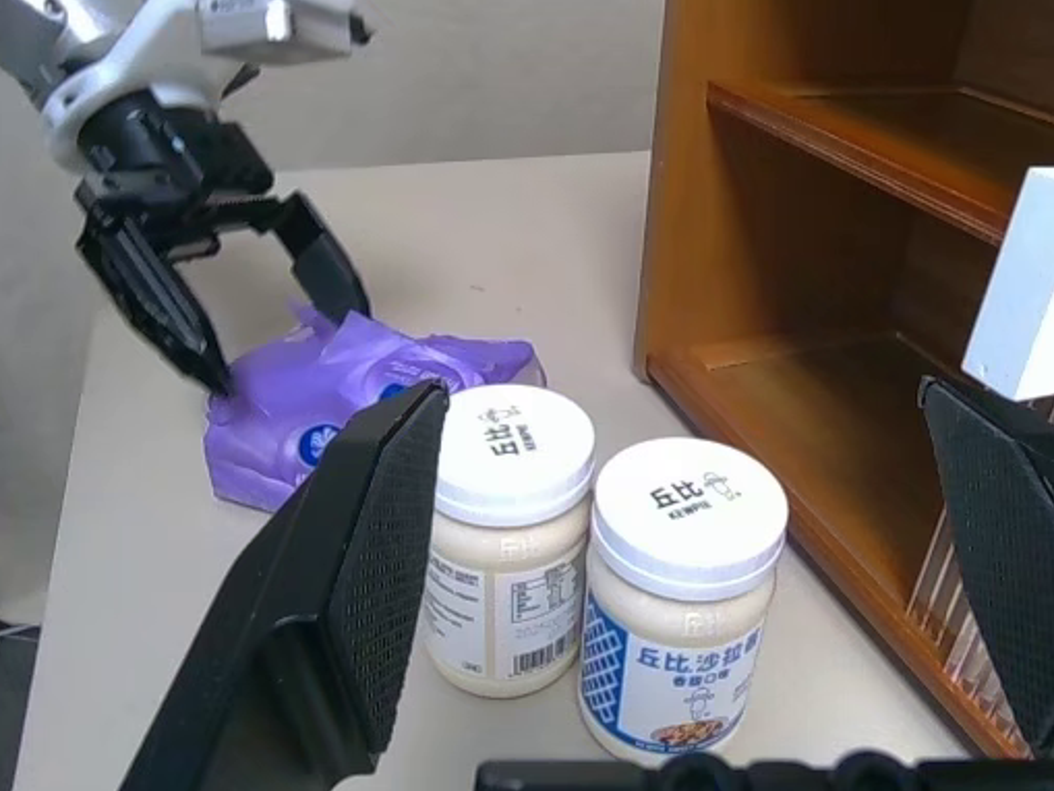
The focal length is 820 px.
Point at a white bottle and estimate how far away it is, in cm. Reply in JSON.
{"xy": [504, 578], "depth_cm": 23.8}
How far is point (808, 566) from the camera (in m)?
0.328
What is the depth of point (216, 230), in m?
0.333
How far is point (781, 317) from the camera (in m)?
0.437
